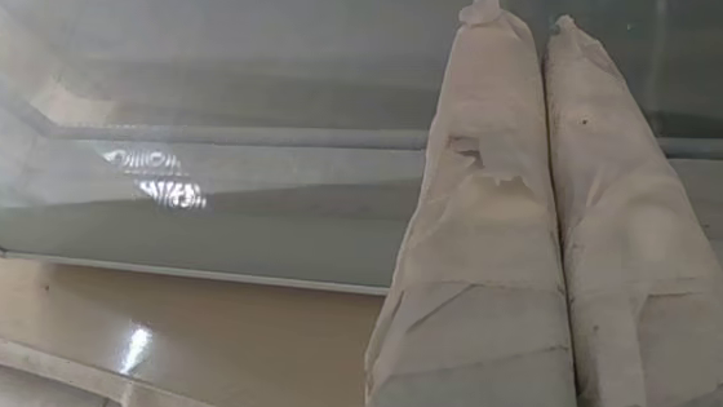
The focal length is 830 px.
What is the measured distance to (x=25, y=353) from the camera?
1.320ft

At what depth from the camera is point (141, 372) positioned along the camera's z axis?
1.187ft

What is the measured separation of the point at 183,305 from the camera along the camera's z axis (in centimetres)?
36.7

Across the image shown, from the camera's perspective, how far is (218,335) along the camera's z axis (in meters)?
0.354
